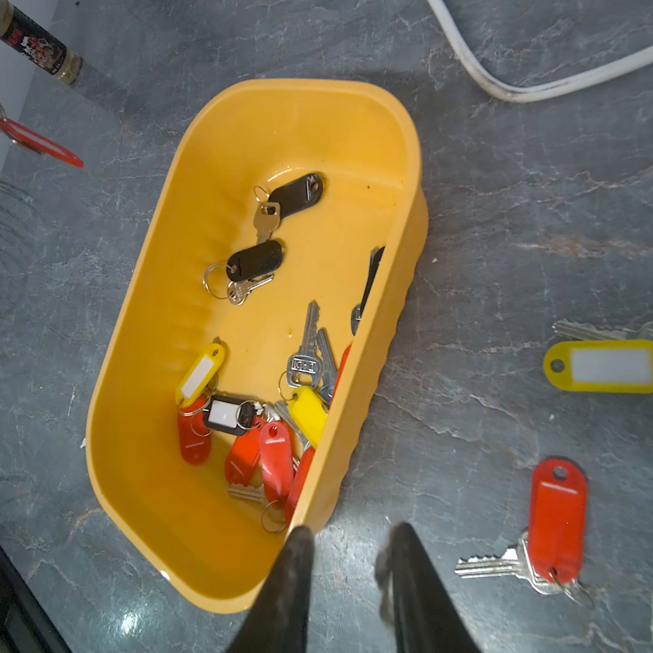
Q1. In the photo, do the fingertips sit to the right or to the left of the yellow-tagged key at pixel x=614, y=365?
a. left b. right
A1. a

Q2. For the yellow storage box at pixel x=276, y=130 and the yellow tag at pixel x=309, y=416, which is closer to the gripper's fingertips?
a. the yellow tag b. the yellow storage box
A2. a

Q3. Quick one: left or right to back the gripper off from the red-tagged key at pixel x=555, y=513?
a. left b. right
A3. a

Q4. Compared to the yellow-tagged key at pixel x=614, y=365, which way vertically is the yellow storage box at pixel x=276, y=130 in the image, down or up?
a. down b. up
A4. b

